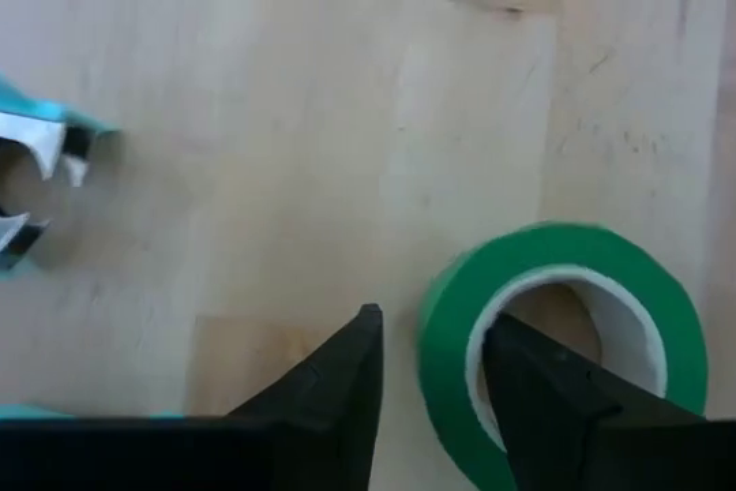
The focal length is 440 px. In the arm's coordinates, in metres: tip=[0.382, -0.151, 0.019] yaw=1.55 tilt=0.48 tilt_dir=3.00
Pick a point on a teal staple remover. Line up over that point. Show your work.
Teal staple remover: pixel (3, 117)
Going straight down, the gripper lands at: (434, 327)
Offset right in the picture ≈ -0.109 m
Offset up in the picture ≈ 0.053 m
Picture right, in the arm's axes = (cos(yaw), sin(yaw)) = (cos(1.55), sin(1.55)) = (0.021, 1.000)
Picture up, in the arm's axes = (-sin(yaw), cos(yaw)) = (-1.000, 0.021)
Move = offset right × picture right + offset up × picture up = -0.109 × (0.021, 1.000) + 0.053 × (-1.000, 0.021) = (-0.055, -0.108) m
New position = tip + move = (0.382, -0.151) + (-0.055, -0.108) = (0.327, -0.259) m
Distance to move = √((-0.055)² + (-0.108)²) = 0.121 m
Lined up already (within 0.02 m)? 0.121 ≥ 0.02, so no
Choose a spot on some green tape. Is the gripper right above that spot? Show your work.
Green tape: pixel (563, 253)
Going straight down, the gripper lands at: (434, 327)
Offset right in the picture ≈ 0.029 m
Offset up in the picture ≈ 0.017 m
Picture right, in the arm's axes = (cos(yaw), sin(yaw)) = (cos(1.55), sin(1.55)) = (0.021, 1.000)
Picture up, in the arm's axes = (-sin(yaw), cos(yaw)) = (-1.000, 0.021)
Move = offset right × picture right + offset up × picture up = 0.029 × (0.021, 1.000) + 0.017 × (-1.000, 0.021) = (-0.016, 0.029) m
New position = tip + move = (0.382, -0.151) + (-0.016, 0.029) = (0.366, -0.122) m
Distance to move = √((-0.016)² + 0.029²) = 0.033 m
Lined up (within 0.02 m)? 0.033 ≥ 0.02, so no
